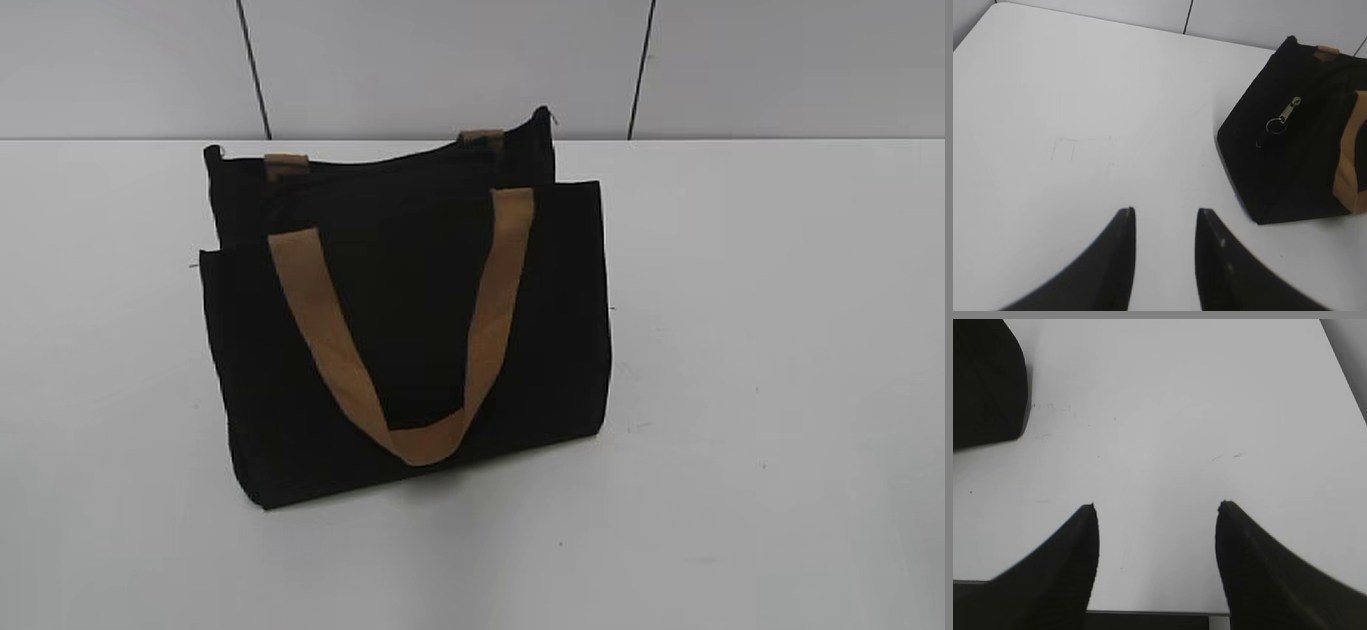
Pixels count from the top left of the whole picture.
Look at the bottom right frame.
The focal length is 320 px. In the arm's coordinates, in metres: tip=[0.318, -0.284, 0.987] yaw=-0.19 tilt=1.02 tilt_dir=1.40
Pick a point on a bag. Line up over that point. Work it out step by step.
Bag: pixel (986, 384)
Going straight down, the gripper lands at: (1162, 618)
Offset right in the image ≈ -0.187 m
Offset up in the image ≈ 0.226 m
Image right, in the arm's axes = (cos(yaw), sin(yaw)) = (cos(-0.19), sin(-0.19)) = (0.982, -0.189)
Image up, in the arm's axes = (-sin(yaw), cos(yaw)) = (0.189, 0.982)
Move = offset right × image right + offset up × image up = -0.187 × (0.982, -0.189) + 0.226 × (0.189, 0.982) = (-0.141, 0.257) m
New position = tip + move = (0.318, -0.284) + (-0.141, 0.257) = (0.177, -0.027) m
Distance to move = √((-0.141)² + 0.257²) = 0.293 m
Lined up already (within 0.02 m)? 0.293 ≥ 0.02, so no
